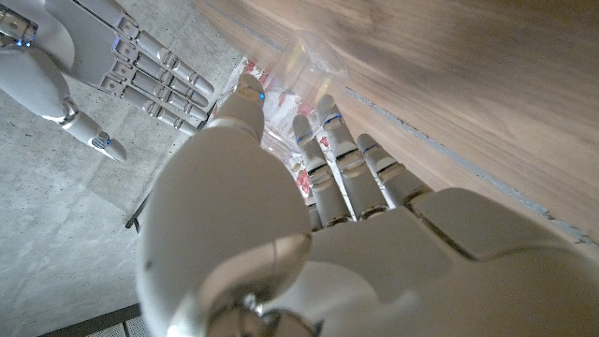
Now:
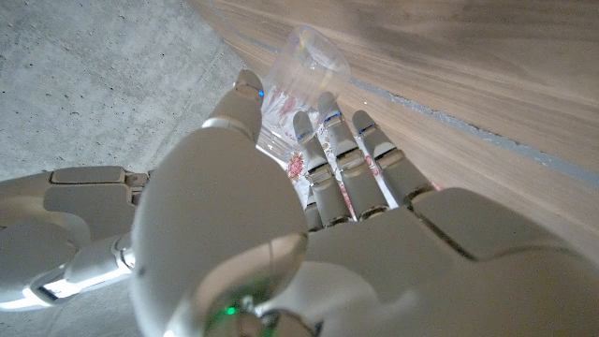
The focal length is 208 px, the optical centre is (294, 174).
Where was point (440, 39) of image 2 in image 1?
[364, 48]
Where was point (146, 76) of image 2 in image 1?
hidden
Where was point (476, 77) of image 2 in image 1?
[392, 82]
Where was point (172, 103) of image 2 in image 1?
hidden
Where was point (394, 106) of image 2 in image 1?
[346, 95]
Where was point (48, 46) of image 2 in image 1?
out of view
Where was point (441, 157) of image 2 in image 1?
[386, 143]
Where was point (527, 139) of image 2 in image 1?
[431, 134]
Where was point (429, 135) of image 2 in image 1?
[374, 123]
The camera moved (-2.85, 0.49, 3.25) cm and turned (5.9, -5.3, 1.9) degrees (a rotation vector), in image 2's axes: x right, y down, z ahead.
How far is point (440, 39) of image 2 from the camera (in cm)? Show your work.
Same point in image 1: (364, 48)
Lens distortion: small, but non-square pixels can throw off triangulation
Depth ~ 14.1 cm
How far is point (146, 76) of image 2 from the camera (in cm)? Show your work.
Same point in image 1: hidden, so can't triangulate
Depth ~ 60.5 cm
